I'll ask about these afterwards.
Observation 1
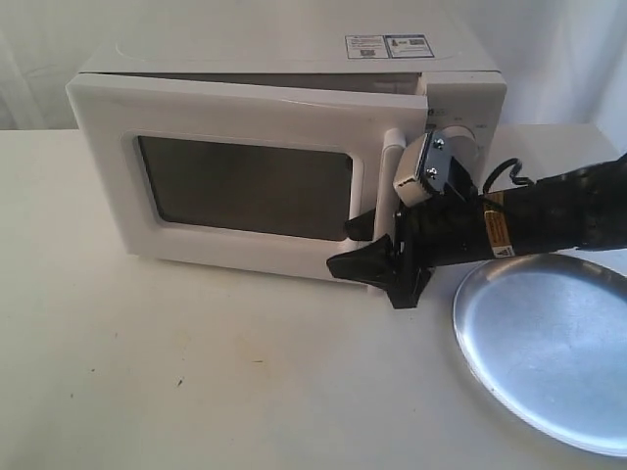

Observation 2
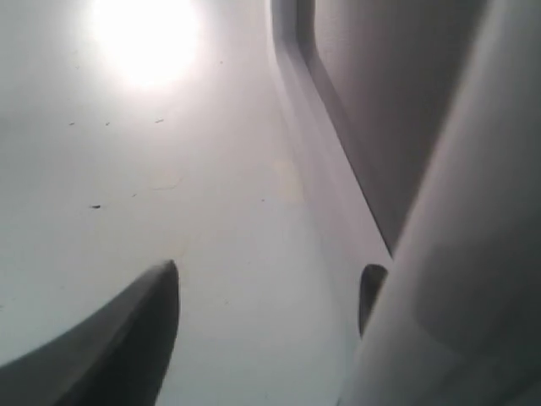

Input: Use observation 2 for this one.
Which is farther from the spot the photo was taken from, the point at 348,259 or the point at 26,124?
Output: The point at 26,124
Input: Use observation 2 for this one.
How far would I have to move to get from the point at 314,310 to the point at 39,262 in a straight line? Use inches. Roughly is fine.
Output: 7 in
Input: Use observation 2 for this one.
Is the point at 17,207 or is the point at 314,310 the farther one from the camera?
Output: The point at 17,207
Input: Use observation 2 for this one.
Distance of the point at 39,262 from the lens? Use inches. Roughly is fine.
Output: 11 in
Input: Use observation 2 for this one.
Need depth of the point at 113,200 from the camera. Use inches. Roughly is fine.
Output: 12 in
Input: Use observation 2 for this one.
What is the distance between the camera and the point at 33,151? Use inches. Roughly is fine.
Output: 14 in
